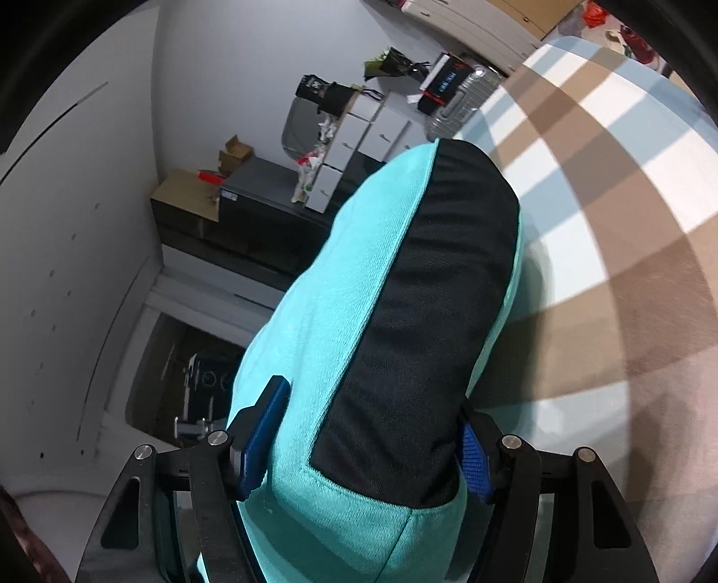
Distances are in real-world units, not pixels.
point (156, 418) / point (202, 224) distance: 308 centimeters
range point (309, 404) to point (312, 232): 194 centimeters
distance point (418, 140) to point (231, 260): 203 centimeters
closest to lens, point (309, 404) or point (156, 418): Point (309, 404)
